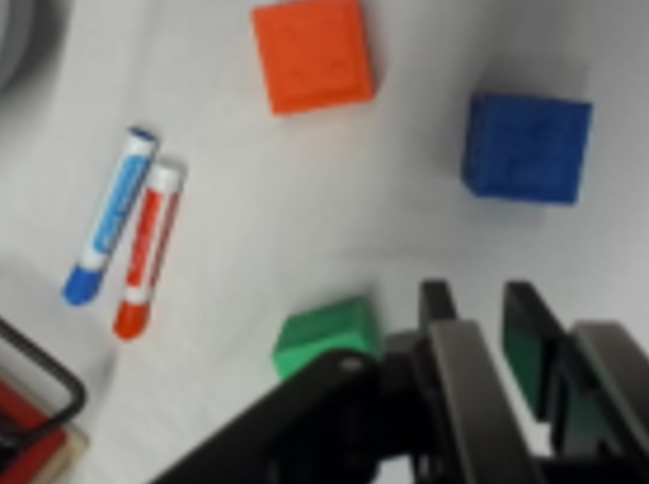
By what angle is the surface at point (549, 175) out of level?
About 2°.
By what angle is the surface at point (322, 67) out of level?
About 1°.
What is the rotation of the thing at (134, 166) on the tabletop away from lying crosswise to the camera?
About 64°.
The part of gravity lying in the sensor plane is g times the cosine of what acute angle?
About 75°.
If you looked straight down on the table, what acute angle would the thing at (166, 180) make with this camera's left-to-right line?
About 74°.
